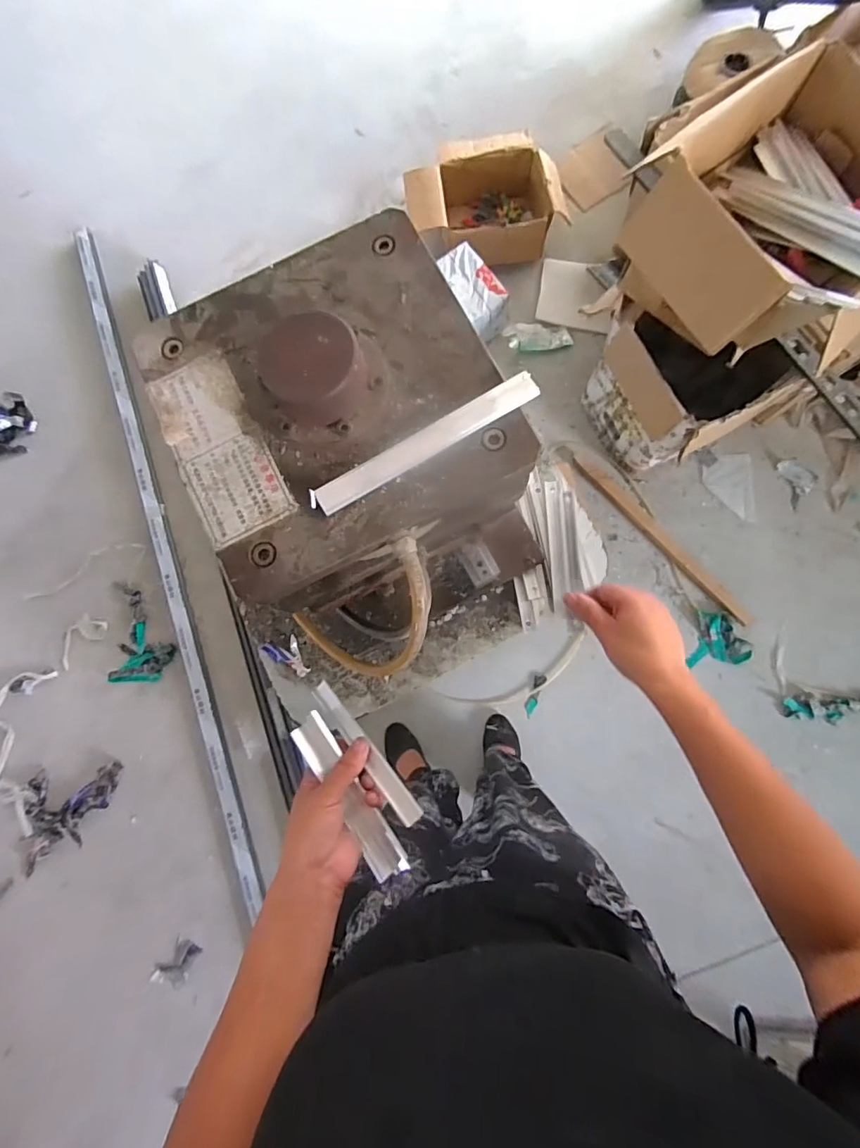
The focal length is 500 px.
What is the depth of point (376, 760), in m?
0.479
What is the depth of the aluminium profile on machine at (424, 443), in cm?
33.3
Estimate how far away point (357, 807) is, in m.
0.477
